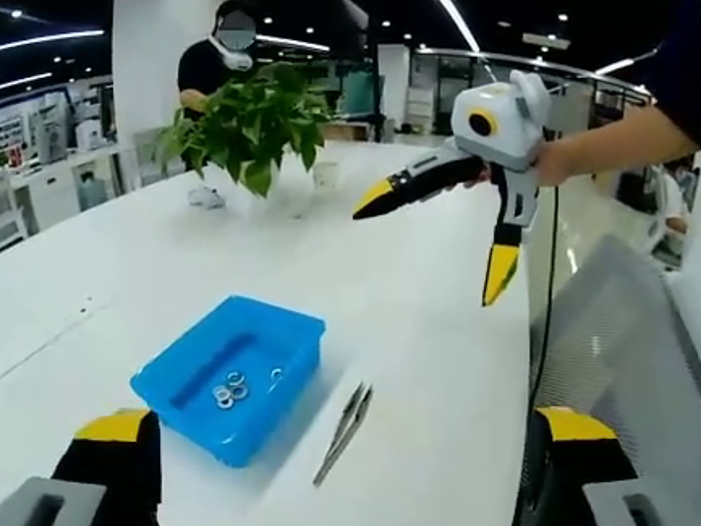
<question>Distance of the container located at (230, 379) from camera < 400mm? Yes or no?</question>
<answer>Yes</answer>
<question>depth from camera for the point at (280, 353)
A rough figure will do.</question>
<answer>365mm</answer>
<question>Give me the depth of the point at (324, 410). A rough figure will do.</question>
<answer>302mm</answer>
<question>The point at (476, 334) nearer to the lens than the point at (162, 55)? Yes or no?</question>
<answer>Yes</answer>
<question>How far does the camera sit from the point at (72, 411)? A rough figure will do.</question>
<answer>249mm</answer>
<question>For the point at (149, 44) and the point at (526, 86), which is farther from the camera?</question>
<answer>The point at (149, 44)</answer>
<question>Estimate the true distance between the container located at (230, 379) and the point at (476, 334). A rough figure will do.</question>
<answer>294mm</answer>
